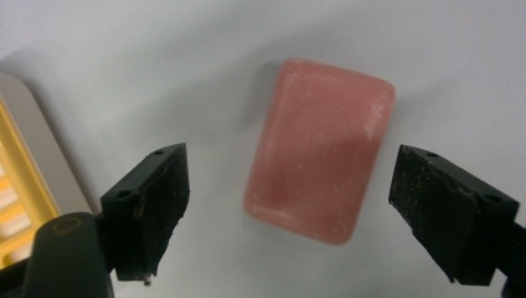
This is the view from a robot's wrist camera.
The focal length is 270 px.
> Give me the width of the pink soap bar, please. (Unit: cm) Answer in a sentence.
I'd say 5.0 centimetres.
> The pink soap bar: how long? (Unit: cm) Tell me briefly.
Probably 7.6 centimetres.
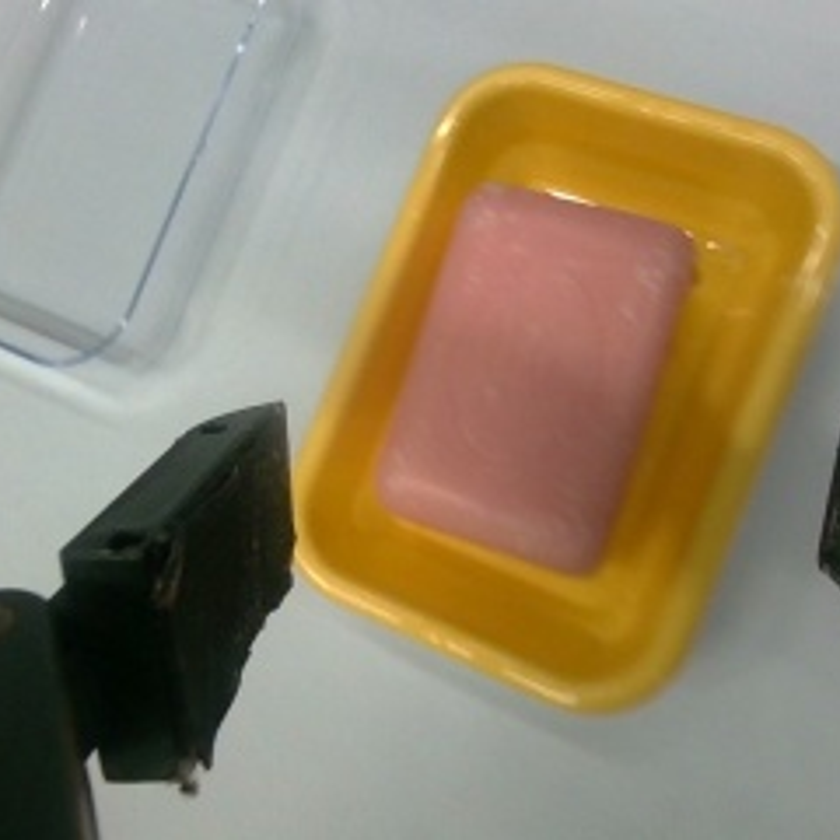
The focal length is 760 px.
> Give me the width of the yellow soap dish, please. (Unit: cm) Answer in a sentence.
I'd say 9.2 centimetres.
